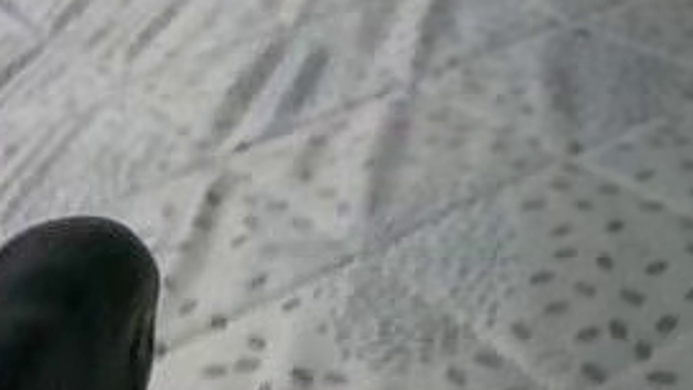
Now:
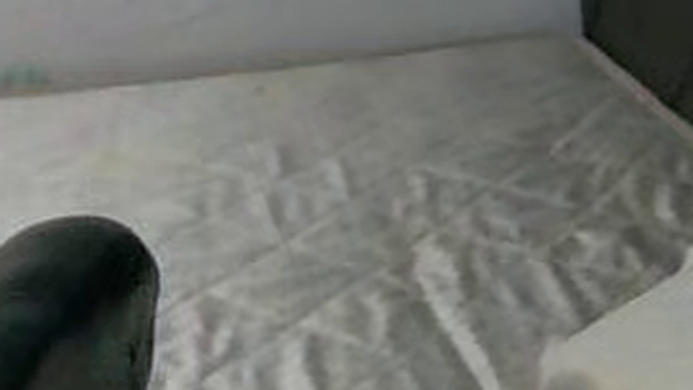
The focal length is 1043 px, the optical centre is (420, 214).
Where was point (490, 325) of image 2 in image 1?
out of view
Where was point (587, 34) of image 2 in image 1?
out of view
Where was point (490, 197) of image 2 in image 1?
out of view
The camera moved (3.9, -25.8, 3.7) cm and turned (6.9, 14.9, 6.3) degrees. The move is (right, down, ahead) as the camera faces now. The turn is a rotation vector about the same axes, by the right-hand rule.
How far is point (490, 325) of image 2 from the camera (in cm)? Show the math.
In image 1: out of view, so can't triangulate
Estimated depth ≈ 76.3 cm
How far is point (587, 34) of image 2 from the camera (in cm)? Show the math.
In image 1: out of view, so can't triangulate
Estimated depth ≈ 130.2 cm
